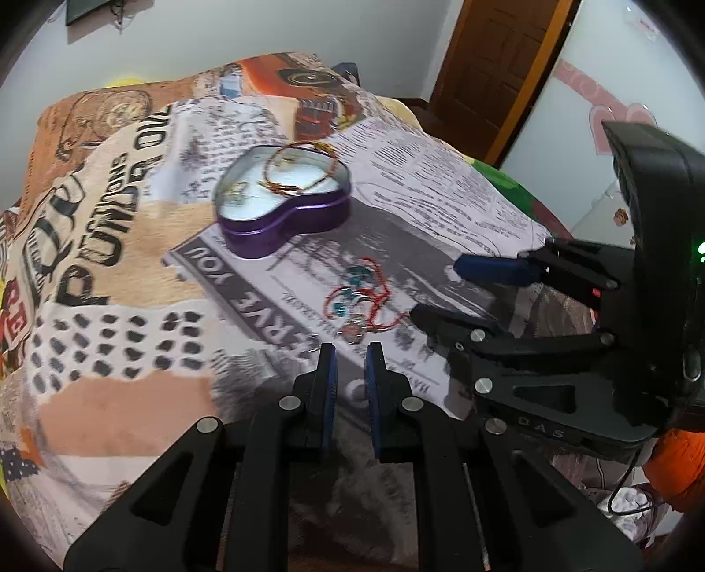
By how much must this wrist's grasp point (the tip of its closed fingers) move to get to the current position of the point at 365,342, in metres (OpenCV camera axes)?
(0.007, -0.003, 0.013)

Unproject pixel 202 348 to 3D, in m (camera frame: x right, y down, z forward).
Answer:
(-0.071, 0.031, 0.111)

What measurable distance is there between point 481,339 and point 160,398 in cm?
14.3

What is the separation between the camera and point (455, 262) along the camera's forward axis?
17.6 centimetres

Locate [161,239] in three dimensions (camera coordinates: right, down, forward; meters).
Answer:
(-0.142, -0.033, 0.162)

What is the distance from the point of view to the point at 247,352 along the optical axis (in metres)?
0.12

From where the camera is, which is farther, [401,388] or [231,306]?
[231,306]

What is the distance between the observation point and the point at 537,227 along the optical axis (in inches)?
8.54

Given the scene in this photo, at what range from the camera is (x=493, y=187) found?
0.27 metres

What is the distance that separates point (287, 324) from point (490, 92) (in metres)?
2.00

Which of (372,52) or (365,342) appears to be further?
(372,52)

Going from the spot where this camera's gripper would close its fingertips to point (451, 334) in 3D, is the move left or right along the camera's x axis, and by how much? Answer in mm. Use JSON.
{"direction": "right", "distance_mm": 49}

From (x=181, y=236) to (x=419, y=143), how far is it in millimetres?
272

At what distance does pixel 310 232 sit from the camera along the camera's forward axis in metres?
0.19

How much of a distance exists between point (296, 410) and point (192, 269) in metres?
0.13

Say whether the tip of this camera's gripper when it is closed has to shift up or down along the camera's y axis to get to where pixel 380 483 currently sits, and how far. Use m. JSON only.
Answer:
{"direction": "down", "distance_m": 0.050}

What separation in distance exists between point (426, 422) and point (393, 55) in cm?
203.9

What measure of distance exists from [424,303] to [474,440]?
0.10m

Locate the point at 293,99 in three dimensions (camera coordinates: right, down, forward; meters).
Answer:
(-0.083, -0.254, 0.303)

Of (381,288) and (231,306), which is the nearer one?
(231,306)

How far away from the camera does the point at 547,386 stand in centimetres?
7.4

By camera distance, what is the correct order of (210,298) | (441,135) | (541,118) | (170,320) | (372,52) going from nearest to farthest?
(170,320) → (210,298) → (541,118) → (372,52) → (441,135)

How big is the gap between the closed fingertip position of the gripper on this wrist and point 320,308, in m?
0.04

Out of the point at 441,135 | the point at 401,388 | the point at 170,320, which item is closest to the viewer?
the point at 401,388

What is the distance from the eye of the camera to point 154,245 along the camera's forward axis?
6.12 inches

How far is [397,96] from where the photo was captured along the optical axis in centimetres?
170.6

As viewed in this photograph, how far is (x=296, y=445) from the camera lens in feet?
0.21
